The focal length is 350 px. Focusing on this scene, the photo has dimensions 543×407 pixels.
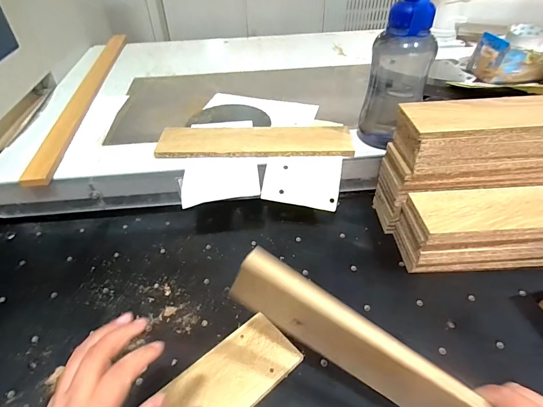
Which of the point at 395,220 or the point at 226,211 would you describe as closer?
the point at 395,220

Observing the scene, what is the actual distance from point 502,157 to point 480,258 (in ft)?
0.522

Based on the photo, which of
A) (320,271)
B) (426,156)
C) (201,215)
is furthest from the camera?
(201,215)

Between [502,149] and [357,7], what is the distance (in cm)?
175.3

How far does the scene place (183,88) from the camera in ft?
2.745

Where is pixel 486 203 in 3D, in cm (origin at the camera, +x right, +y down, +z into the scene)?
(32.7, 0.0, 53.3)

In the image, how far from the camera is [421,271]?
566mm

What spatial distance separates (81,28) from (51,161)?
0.619 meters

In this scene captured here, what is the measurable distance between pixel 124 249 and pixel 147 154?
0.180 m

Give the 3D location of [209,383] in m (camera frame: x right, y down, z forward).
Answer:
(-0.078, 0.228, 0.438)

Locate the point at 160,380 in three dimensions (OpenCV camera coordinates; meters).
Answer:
(-0.145, 0.231, 0.451)

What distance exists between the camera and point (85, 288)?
0.555 m

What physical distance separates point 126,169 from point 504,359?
25.73 inches

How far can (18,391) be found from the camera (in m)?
0.443

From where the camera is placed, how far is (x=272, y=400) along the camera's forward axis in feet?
1.428

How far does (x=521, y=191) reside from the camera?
0.557 m

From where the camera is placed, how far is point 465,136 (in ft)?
1.628

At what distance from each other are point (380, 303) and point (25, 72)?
85.5cm

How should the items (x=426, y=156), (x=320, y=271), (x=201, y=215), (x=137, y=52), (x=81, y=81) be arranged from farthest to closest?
(x=137, y=52) → (x=81, y=81) → (x=201, y=215) → (x=320, y=271) → (x=426, y=156)

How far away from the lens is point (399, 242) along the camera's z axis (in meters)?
0.608

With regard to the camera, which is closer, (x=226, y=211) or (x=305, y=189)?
(x=305, y=189)

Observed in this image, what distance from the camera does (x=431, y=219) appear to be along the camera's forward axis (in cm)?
51.5
